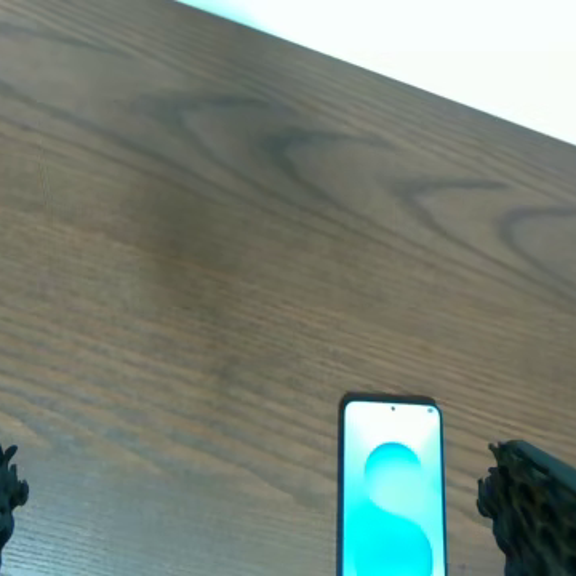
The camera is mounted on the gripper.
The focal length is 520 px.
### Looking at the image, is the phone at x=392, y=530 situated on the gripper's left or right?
Right.

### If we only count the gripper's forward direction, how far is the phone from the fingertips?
Around 169 millimeters.

